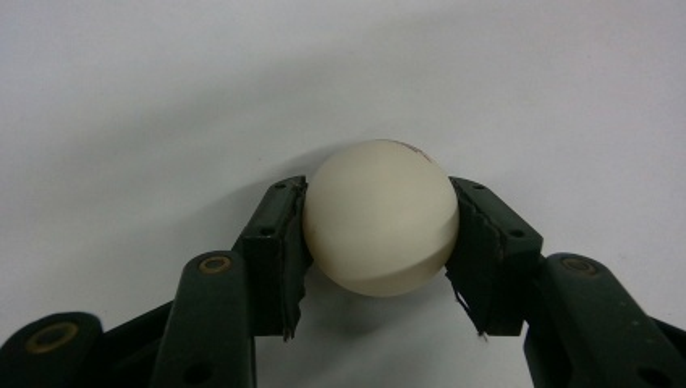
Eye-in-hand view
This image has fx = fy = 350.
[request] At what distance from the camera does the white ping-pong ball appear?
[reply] 0.068 metres
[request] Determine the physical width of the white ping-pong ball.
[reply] 0.033 metres
